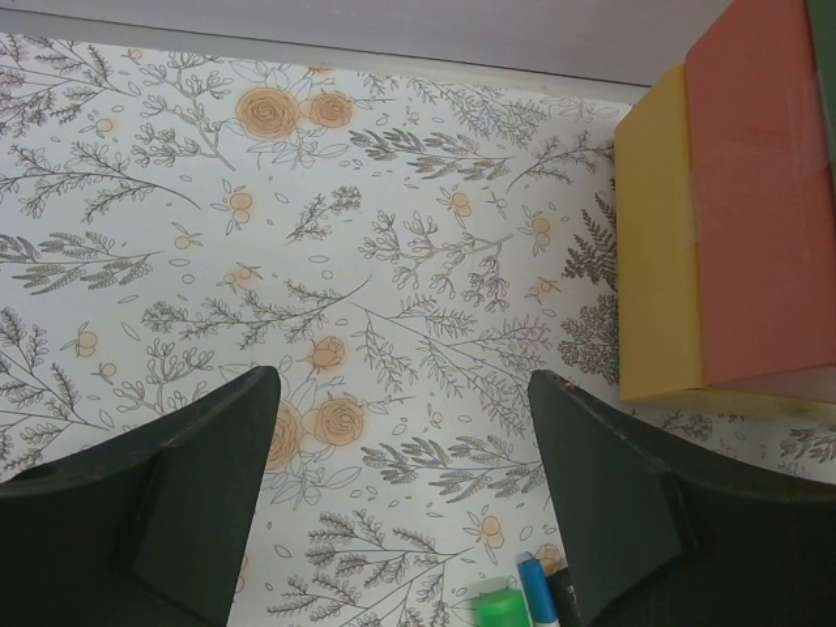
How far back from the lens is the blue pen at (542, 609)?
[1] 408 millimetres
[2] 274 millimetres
2
